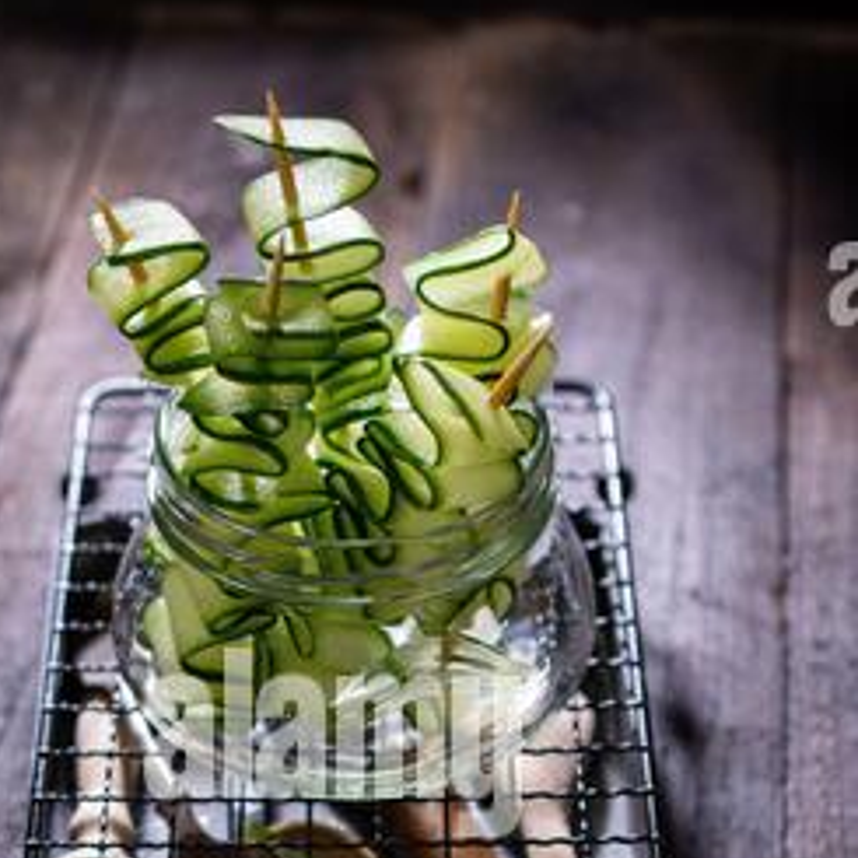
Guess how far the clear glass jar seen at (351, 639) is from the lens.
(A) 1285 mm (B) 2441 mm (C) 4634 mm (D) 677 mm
D
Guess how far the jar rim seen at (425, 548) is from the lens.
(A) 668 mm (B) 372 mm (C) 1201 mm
A
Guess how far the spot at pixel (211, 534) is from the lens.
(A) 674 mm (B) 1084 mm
A
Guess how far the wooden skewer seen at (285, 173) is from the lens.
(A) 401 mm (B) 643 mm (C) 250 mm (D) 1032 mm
B
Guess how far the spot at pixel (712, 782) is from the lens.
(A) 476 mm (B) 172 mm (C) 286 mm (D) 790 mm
D
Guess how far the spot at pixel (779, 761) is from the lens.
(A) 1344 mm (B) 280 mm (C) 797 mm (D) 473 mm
C
